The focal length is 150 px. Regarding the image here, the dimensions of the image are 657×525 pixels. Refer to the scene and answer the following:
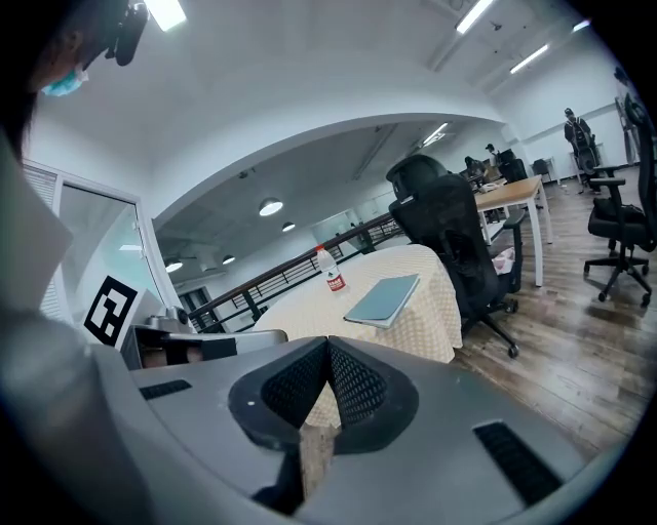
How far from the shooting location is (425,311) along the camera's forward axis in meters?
0.35

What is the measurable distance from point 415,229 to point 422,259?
1.017 feet

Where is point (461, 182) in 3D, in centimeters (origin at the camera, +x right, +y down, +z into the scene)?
(45.1, -26.3, 39.0)

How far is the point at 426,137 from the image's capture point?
3530 millimetres

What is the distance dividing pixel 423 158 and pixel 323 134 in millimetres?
1464

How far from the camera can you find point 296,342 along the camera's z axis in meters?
0.10

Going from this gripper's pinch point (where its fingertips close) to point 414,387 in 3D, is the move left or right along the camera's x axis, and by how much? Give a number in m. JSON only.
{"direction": "right", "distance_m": 0.040}

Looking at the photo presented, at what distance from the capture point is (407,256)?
0.68 m

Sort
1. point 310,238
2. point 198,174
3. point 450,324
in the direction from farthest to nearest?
point 310,238 > point 198,174 > point 450,324

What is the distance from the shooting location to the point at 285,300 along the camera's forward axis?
0.95m

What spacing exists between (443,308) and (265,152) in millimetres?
1882

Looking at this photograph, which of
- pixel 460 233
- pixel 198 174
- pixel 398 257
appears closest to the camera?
pixel 460 233

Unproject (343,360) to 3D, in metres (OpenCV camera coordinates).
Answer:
(0.010, 0.061, 0.085)

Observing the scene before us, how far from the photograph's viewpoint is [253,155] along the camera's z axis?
1305 mm

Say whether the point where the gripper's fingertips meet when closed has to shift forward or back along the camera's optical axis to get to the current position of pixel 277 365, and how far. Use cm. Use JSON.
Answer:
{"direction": "back", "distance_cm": 4.1}

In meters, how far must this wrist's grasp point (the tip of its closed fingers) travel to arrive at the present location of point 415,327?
0.36

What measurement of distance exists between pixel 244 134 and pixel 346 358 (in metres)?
1.99

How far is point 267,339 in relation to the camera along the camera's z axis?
126 mm

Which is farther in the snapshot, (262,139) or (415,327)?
(262,139)

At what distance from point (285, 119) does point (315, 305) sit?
184.7 cm

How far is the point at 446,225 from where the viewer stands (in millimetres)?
582

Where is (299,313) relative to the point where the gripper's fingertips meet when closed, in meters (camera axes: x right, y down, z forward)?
(-0.113, 0.175, 0.530)

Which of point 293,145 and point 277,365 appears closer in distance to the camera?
point 277,365

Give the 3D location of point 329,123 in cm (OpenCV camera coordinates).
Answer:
(1.9, -147.3, 134.8)

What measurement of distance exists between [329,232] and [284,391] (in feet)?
21.36

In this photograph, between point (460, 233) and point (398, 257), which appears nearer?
point (460, 233)

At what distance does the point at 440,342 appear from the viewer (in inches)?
13.42
